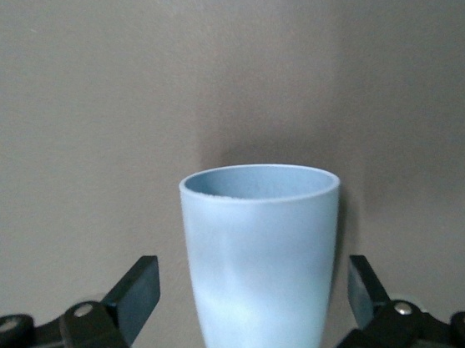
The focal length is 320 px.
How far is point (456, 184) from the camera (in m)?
0.188
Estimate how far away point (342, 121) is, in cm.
19.3
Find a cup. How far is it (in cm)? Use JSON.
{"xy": [260, 220], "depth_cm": 14.0}
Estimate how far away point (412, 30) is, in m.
0.187
